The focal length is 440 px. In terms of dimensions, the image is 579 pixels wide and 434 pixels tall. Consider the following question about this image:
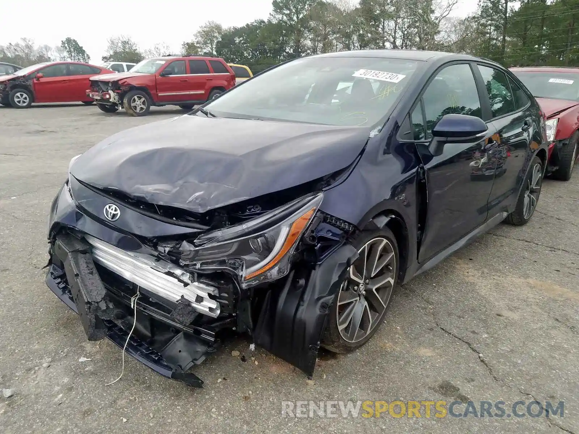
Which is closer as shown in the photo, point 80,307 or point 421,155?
point 80,307

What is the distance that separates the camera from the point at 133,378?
222 centimetres

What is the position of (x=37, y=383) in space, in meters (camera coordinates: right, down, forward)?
(-1.24, 0.82, 2.16)

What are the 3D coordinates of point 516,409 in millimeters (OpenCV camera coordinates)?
(1092, 925, 2117)

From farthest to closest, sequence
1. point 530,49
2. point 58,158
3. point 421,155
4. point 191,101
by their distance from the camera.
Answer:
point 530,49 → point 191,101 → point 58,158 → point 421,155

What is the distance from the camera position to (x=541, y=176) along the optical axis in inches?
184

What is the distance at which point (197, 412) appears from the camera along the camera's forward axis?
202 cm

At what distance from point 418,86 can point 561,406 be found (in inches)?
74.9

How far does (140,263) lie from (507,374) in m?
1.99

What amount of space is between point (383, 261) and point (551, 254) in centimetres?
234

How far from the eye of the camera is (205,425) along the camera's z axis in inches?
76.6

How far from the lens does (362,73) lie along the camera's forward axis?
9.85 ft

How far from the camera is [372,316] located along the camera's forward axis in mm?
2514

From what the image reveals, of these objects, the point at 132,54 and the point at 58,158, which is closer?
the point at 58,158

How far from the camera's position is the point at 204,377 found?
2229mm

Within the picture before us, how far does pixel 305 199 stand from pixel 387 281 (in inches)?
35.1

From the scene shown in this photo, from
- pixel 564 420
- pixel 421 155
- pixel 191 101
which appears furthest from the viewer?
pixel 191 101

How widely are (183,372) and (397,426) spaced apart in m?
1.00

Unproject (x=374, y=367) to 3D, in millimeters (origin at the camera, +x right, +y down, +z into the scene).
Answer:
(457, 811, 2373)

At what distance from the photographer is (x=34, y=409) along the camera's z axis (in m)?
2.00

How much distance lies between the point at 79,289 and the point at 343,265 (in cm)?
126

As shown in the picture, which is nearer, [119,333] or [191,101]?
[119,333]

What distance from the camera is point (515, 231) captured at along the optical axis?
449cm
